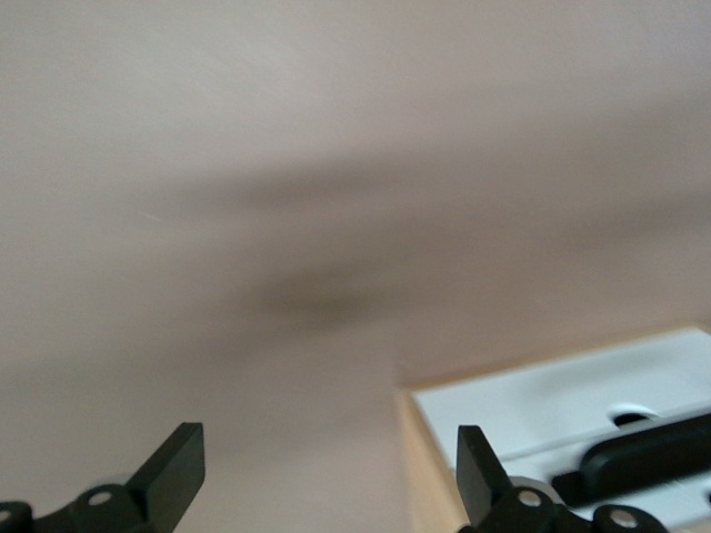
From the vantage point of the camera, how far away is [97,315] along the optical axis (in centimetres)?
34.1

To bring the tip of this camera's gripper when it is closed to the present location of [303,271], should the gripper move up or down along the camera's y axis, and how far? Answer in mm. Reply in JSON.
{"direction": "up", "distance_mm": 62}

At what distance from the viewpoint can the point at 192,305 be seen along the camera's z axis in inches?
13.98

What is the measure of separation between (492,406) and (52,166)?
39.6 cm

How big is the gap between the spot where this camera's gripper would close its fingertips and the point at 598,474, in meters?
0.22

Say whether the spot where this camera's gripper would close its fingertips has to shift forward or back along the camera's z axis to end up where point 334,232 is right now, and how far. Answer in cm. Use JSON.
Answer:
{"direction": "forward", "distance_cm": 19.6}

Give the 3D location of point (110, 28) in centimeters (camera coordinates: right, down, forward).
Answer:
(-16.3, -16.0, 28.0)

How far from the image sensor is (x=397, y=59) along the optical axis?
1.064ft

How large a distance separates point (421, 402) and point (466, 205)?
185mm

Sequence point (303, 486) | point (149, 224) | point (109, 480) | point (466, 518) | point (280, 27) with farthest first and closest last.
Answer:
point (303, 486) → point (109, 480) → point (149, 224) → point (280, 27) → point (466, 518)

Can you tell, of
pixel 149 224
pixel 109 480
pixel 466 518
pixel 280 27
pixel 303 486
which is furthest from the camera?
pixel 303 486

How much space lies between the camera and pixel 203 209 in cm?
33.2

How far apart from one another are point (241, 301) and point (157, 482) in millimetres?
252

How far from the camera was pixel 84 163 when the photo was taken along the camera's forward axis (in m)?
0.30

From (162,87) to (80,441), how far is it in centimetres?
30.8

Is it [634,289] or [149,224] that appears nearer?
[149,224]

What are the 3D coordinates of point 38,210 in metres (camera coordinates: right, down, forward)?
(-0.231, -0.044, 0.308)

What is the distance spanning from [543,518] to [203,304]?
31.3 centimetres

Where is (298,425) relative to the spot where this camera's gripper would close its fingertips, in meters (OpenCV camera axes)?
(-0.049, 0.088, 0.253)

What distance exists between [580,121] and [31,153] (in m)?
0.43

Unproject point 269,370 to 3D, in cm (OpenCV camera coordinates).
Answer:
(-8.1, 9.0, 39.0)

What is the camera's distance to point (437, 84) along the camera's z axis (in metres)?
0.34

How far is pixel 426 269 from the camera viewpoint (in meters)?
0.39

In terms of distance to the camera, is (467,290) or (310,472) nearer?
(467,290)

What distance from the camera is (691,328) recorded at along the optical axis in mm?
460

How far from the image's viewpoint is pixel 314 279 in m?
0.37

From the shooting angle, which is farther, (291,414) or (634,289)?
(634,289)
